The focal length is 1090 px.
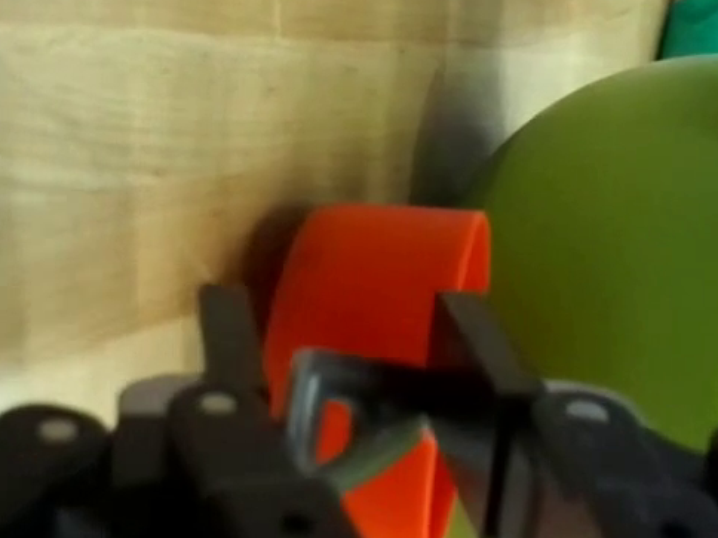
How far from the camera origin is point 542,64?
409mm

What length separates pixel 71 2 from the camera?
0.157m

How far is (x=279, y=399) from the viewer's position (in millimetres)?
209

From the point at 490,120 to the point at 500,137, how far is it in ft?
0.046

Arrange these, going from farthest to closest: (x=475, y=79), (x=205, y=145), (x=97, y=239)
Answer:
(x=475, y=79), (x=205, y=145), (x=97, y=239)

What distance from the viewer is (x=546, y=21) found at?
408 mm

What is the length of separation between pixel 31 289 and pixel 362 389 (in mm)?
57

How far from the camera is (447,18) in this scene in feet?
1.011

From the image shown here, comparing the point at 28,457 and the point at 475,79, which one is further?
the point at 475,79

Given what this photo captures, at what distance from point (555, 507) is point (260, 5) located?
0.122m

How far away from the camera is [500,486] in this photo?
0.145 metres

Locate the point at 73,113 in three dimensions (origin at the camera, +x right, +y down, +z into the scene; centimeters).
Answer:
(-4.4, -2.4, 16.3)

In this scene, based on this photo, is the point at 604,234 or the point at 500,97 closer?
the point at 604,234

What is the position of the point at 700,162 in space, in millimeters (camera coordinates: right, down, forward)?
(75, -24, 264)

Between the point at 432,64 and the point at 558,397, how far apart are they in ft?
0.592

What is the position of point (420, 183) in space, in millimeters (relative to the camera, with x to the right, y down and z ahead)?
(16, -24, 312)

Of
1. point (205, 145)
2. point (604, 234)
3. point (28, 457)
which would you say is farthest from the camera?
point (604, 234)

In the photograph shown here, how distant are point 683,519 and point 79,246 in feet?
0.326

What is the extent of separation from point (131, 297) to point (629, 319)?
0.393ft

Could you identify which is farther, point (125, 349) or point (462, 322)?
point (125, 349)

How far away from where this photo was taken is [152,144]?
0.605ft

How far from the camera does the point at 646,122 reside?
284 millimetres

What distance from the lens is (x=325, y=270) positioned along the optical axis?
213 mm
